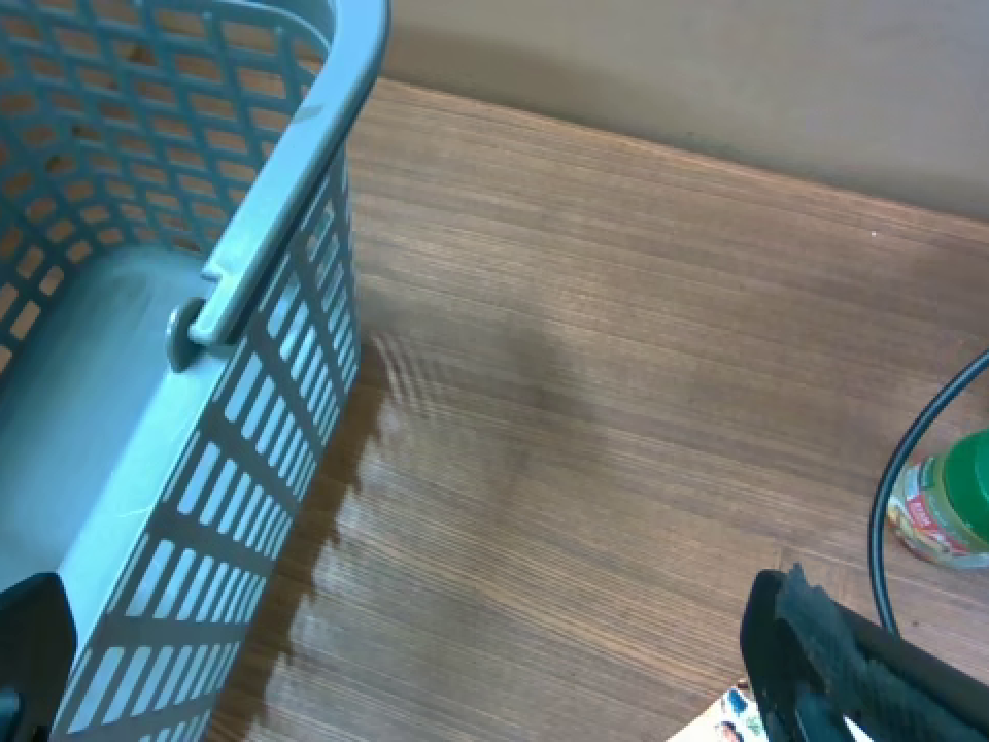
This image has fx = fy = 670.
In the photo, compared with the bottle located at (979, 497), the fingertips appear lower.
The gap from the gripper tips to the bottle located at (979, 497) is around 37.1 cm.
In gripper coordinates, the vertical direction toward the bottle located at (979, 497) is down.
